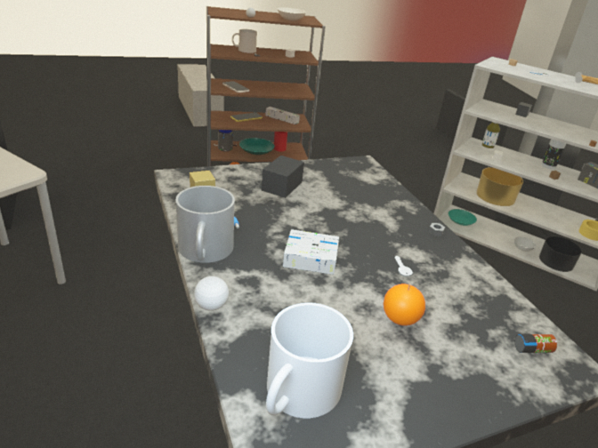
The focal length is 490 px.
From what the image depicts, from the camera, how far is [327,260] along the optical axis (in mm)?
779

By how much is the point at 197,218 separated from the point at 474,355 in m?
0.448

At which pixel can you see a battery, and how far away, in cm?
(536, 343), 66.3 cm

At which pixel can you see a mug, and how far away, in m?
(303,376), 0.524 m

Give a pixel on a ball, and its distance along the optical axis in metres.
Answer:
[211,293], 0.670 metres

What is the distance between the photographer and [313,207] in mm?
970

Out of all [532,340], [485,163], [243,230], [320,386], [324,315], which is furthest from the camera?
[485,163]

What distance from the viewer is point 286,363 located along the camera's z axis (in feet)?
1.726

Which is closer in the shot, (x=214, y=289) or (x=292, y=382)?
(x=292, y=382)

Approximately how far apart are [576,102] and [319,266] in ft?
7.023

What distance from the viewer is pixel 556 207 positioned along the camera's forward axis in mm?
2380

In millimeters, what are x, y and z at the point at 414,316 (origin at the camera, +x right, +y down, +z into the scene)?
(161, 130, 675)

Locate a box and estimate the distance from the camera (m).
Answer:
(311, 252), 0.792 m

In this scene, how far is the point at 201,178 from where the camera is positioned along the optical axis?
0.946 metres

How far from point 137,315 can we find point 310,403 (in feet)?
4.610

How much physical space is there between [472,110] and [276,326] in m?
1.971

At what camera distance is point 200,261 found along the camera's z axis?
78.8 cm

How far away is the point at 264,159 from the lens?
2601 millimetres

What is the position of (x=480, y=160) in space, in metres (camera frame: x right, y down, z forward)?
(0.860, -0.301, 2.266)

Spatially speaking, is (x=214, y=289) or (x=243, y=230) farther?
(x=243, y=230)

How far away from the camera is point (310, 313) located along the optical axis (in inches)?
23.37
